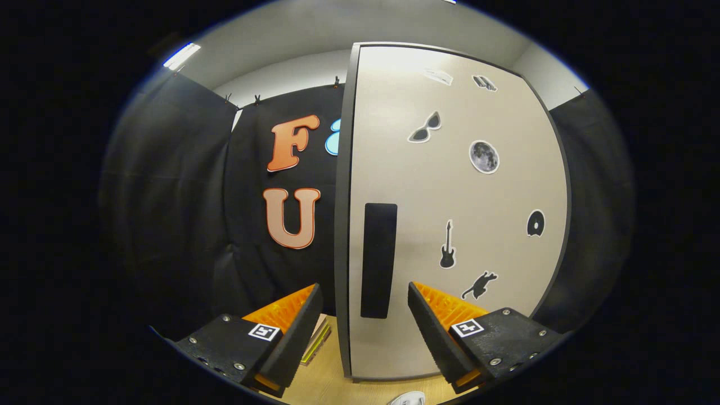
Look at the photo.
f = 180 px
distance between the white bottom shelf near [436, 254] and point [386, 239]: can't see any white bottom shelf
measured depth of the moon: 7.2 inches
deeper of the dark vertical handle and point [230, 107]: point [230, 107]
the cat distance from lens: 7.3 inches
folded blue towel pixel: no folded blue towel visible
